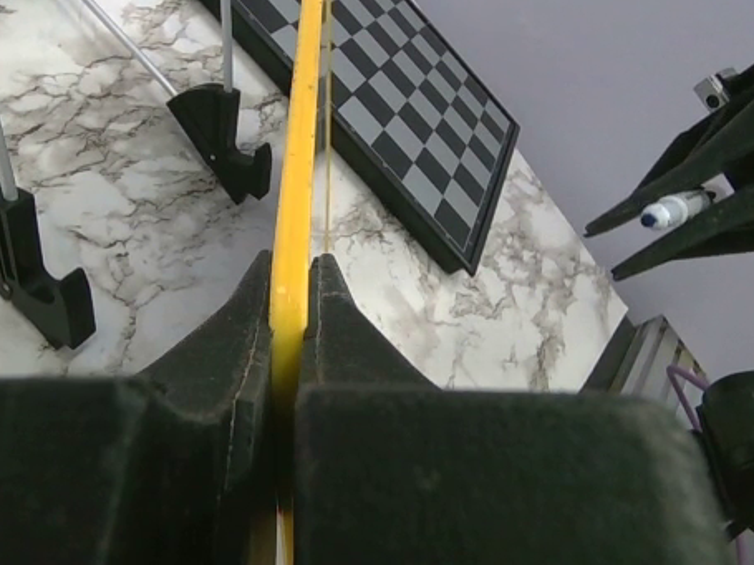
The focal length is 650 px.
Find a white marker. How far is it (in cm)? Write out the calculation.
Pixel: (673, 209)
Edges: (644, 224), (710, 191)
Size in the image = sqrt((710 - 644)**2 + (224 - 191)**2) = 74 px
Actual size ~ 2.6 cm
Depth = focal length * actual size / size in the image = 650 * 2.6 / 74 = 22.8 cm
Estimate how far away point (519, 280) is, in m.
0.574
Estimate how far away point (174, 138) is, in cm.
36.9
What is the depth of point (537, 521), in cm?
3.1
